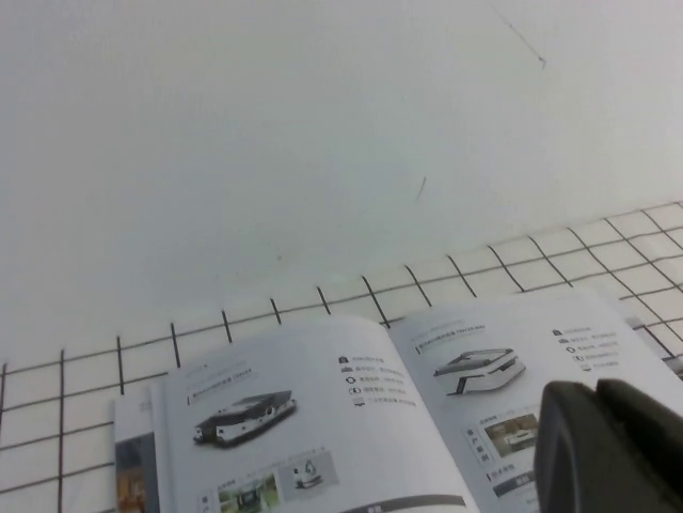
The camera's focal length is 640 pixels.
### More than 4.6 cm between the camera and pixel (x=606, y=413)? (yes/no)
yes

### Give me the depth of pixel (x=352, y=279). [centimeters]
~68.7 cm

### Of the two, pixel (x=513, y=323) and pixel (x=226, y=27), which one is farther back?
pixel (x=513, y=323)

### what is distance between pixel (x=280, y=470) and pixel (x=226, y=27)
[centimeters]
~33.0 cm

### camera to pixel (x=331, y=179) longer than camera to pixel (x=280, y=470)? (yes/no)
yes

